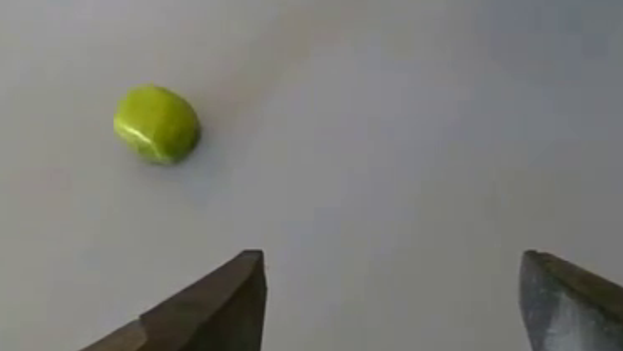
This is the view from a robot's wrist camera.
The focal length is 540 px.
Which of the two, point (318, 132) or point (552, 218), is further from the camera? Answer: Point (318, 132)
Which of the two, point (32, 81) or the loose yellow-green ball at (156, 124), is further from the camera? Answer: Point (32, 81)
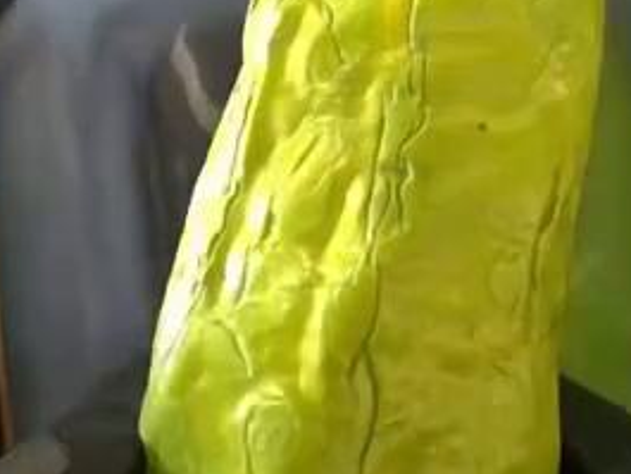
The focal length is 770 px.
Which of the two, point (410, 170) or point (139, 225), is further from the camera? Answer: Point (139, 225)
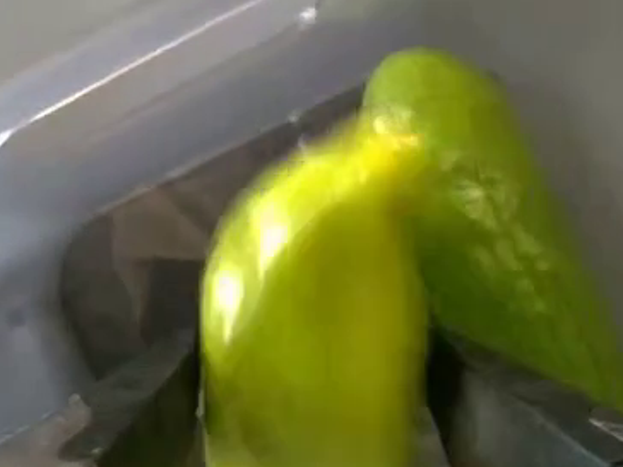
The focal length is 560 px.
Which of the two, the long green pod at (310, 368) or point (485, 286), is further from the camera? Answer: Point (485, 286)
